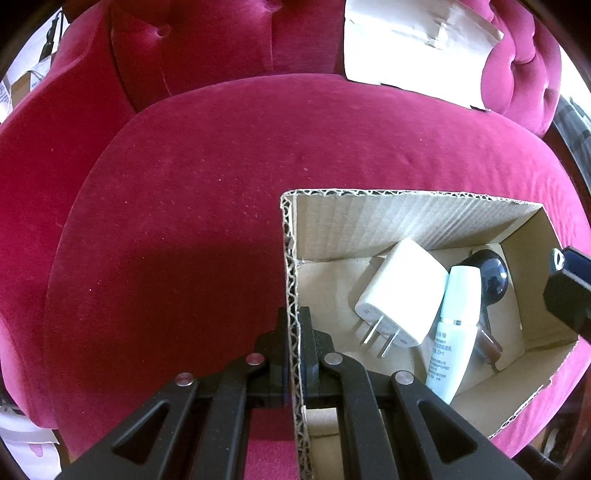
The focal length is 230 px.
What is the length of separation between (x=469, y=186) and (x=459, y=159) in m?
0.044

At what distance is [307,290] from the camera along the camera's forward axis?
0.162m

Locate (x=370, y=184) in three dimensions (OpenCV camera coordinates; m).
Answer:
(0.076, -0.061, 0.212)

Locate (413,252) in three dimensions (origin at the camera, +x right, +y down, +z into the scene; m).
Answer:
(0.081, 0.004, 0.139)

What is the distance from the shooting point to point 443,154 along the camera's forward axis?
0.221 meters

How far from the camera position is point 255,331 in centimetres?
17.1

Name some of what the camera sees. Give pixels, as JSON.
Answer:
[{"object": "pale tube", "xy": [454, 328]}, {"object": "white plug charger", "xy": [402, 291]}, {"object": "crumpled paper sheet", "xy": [413, 48]}, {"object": "open cardboard box", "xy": [369, 218]}]

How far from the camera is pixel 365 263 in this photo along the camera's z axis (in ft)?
0.541

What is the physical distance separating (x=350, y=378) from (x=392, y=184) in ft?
0.642

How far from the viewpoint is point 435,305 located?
12.1cm

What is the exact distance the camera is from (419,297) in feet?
0.406

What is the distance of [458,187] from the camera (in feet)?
0.666

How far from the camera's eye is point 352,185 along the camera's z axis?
0.215 meters

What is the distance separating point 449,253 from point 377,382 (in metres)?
0.146
